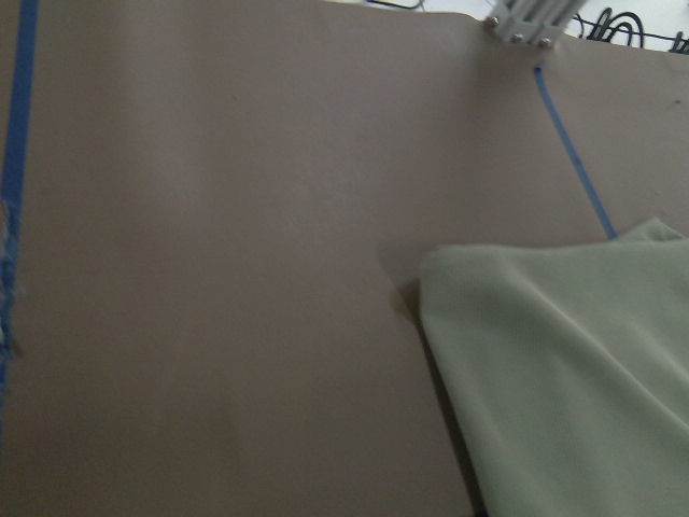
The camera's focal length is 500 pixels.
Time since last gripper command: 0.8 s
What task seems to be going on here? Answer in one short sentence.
The robot may be about to fold or move a piece of fabric on the table.

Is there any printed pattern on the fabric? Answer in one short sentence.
No, the fabric looks plain with only soft creases.

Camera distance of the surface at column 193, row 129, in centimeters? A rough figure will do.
Approximately 31 cm

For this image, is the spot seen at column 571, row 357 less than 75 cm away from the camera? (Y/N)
Y

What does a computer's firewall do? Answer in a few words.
Blocks unwanted network traffic

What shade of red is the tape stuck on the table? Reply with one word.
Blue

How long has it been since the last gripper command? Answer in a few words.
0.8 seconds

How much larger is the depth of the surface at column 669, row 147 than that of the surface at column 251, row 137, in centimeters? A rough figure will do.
Approximately 15 cm

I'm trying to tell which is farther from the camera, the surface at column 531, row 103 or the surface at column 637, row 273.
The surface at column 531, row 103

